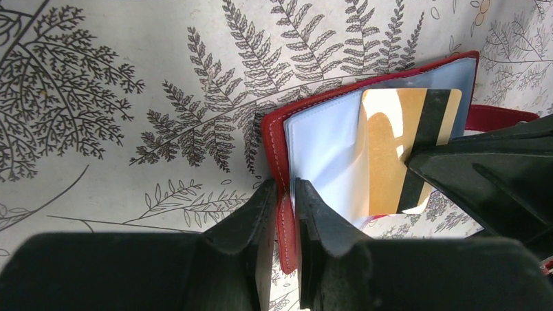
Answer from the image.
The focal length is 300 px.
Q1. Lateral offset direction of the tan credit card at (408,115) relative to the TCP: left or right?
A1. Right, that's it.

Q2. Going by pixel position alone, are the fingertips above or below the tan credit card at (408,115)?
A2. The fingertips appear below the tan credit card at (408,115) in the image.

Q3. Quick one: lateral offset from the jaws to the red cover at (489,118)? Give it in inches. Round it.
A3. Maybe 6 in to the right.

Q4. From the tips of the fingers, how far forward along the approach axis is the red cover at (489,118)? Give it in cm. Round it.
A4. Something like 7 cm.

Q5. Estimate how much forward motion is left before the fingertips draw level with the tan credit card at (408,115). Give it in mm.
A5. 35 mm in the pointing direction.

